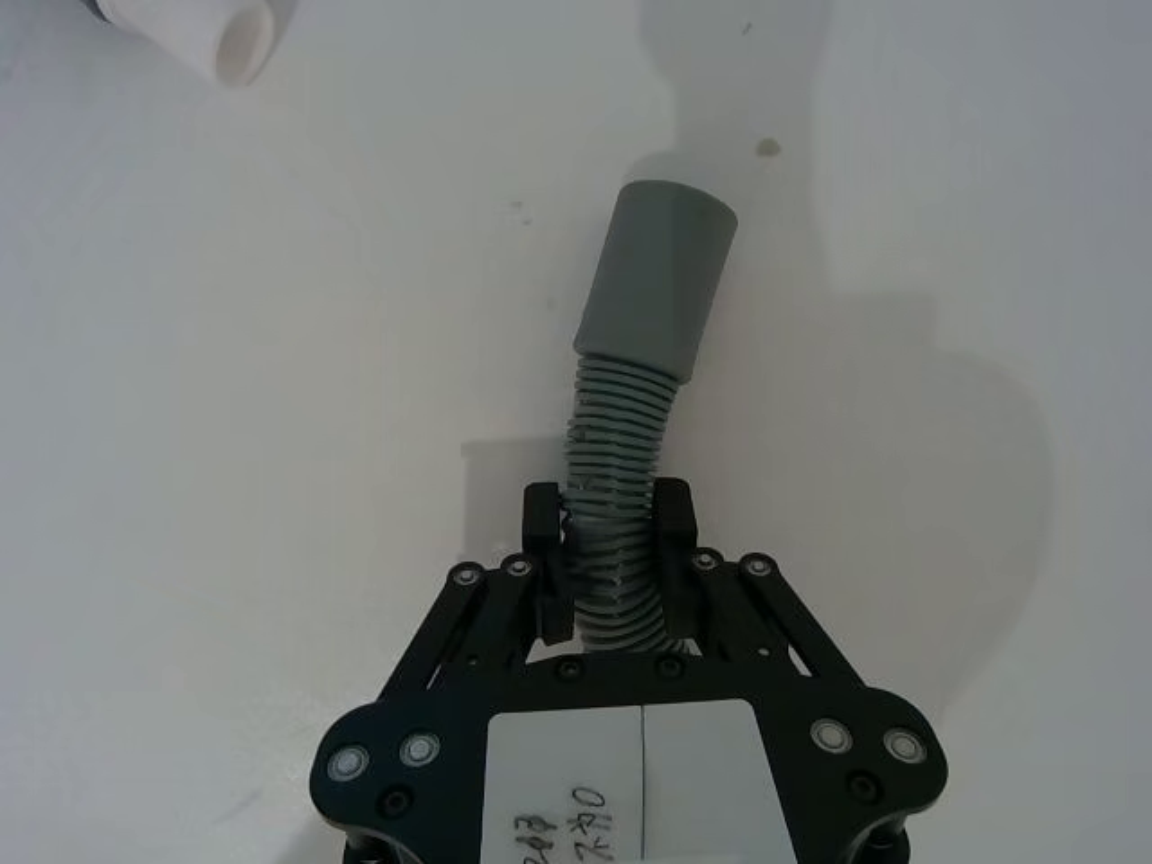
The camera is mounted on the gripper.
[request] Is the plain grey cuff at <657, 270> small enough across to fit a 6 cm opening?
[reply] Yes.
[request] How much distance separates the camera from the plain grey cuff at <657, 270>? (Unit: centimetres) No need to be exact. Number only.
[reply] 14
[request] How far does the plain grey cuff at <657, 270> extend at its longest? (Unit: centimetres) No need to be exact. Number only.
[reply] 4
